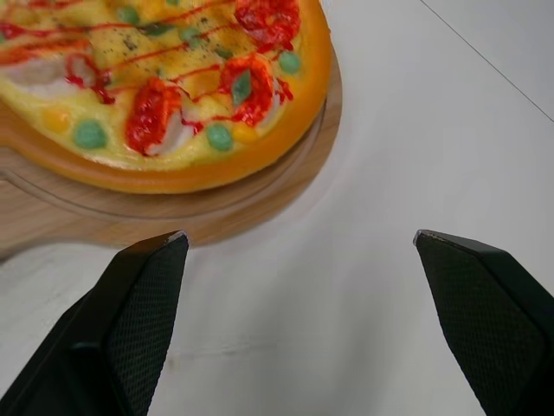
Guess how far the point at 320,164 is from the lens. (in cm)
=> roughly 18.5 cm
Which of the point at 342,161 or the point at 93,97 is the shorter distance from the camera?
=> the point at 93,97
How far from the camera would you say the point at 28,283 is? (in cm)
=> roughly 13.4 cm
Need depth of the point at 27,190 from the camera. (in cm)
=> roughly 13.8 cm
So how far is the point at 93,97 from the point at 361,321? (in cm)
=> roughly 15.8 cm
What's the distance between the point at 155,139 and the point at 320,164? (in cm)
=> roughly 8.9 cm
